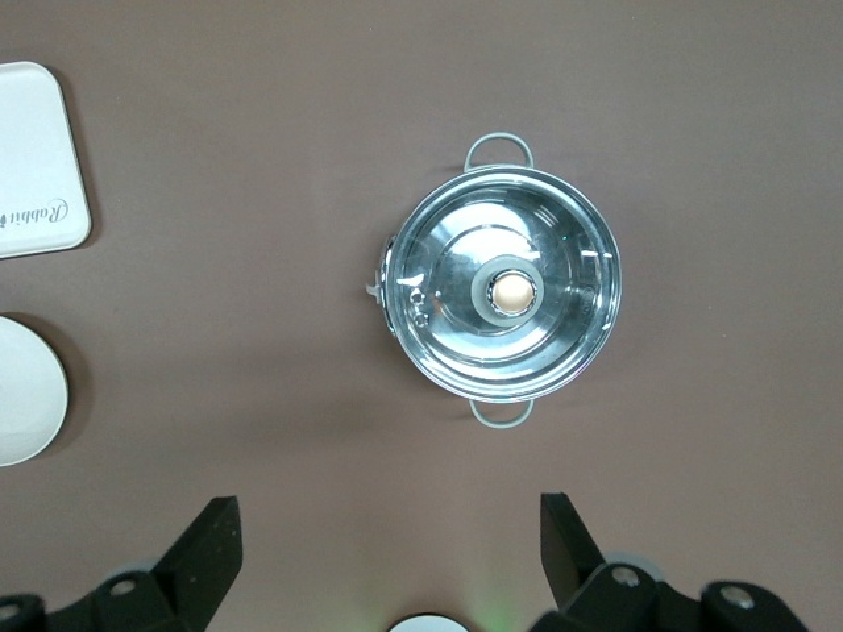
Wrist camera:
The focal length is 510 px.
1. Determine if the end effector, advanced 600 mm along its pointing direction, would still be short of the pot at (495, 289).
no
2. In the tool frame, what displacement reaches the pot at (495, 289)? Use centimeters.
8.5 right; 4.8 up; 35.5 forward
